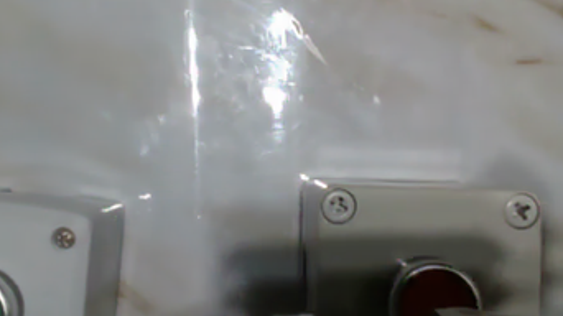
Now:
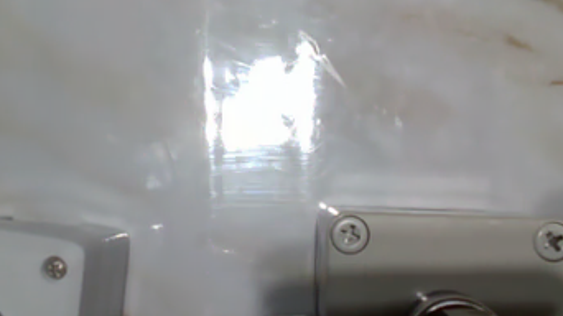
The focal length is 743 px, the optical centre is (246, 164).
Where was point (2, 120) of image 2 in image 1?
out of view
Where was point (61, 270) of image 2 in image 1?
[70, 240]
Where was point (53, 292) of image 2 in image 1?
[62, 260]
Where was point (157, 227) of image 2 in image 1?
[145, 197]
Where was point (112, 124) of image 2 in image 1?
[106, 100]
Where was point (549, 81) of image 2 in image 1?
[514, 60]
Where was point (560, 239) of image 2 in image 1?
[527, 209]
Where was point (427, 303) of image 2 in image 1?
[407, 268]
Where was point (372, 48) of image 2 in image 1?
[352, 29]
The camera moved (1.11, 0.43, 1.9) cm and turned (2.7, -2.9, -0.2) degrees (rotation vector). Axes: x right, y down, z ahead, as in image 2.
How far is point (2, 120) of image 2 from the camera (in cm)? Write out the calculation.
Same point in image 1: out of view, so can't triangulate
Depth ≈ 31.7 cm
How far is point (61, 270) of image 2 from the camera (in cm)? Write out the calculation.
Same point in image 1: (70, 240)
Lens distortion: small
Without the rotation = (70, 240) rotated by (-2.7, 2.9, 0.2) degrees = (108, 274)
Parallax in x = 108 − 61 = 47 px
Pixels from centre = 108 − 246 = -138 px
Depth = (focal length × move right − pixels from centre × move ahead) ÷ parallax = (743 × 1.11 − (-138) × 1.9) ÷ 47 = (824.73 − (-262.2)) ÷ 47 = 1086.93 ÷ 47 = 23.1 cm
